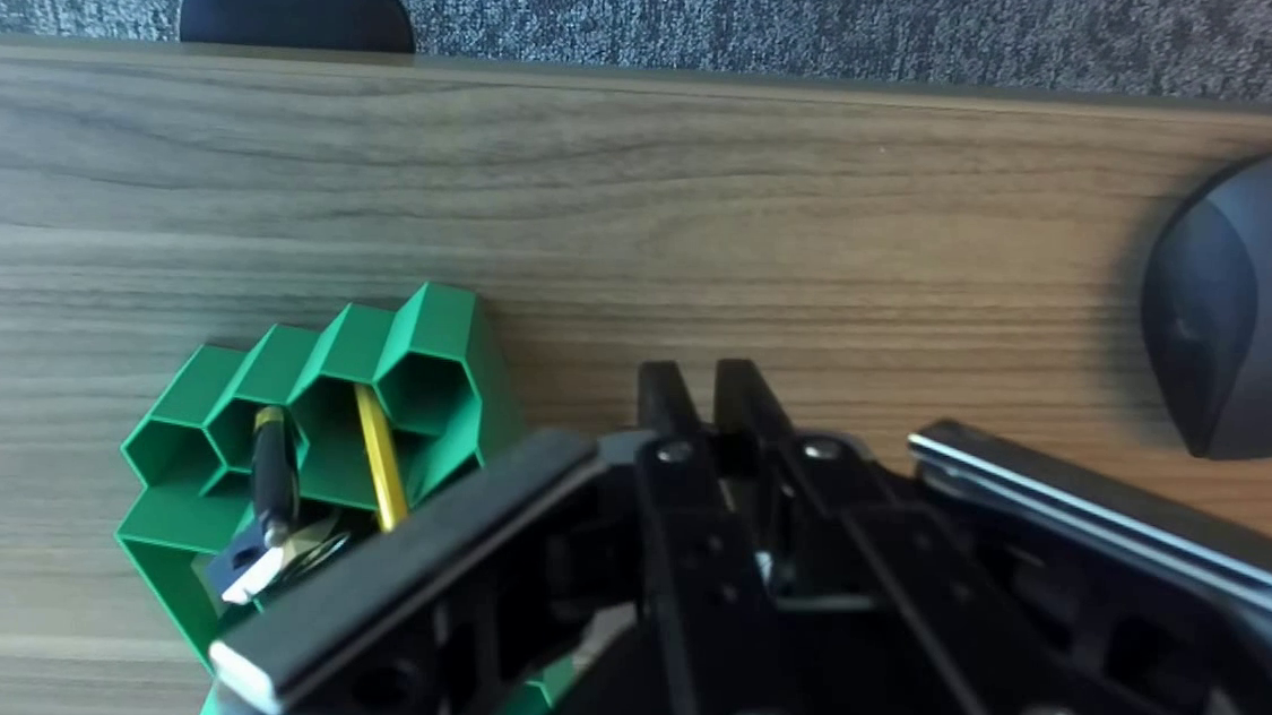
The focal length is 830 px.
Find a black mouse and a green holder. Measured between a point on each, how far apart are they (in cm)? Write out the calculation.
Black mouse: at (1223, 309), depth ≈ 22.5 cm
Green holder: at (441, 321), depth ≈ 22.8 cm
Gap in the image plane ≈ 21.2 cm
Depth gap = 22.8 − 22.5 = 0.3 cm
Total distance = √(gap in the image plane² + depth gap²) = √(21.2² + 0.3²) = 21.2 cm
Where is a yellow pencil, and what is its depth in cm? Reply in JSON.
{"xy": [382, 458], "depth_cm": 21.4}
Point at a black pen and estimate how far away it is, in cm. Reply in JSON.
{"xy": [276, 474], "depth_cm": 19.6}
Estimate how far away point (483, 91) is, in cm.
22.1
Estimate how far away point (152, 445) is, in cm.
23.6
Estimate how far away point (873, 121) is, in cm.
22.5
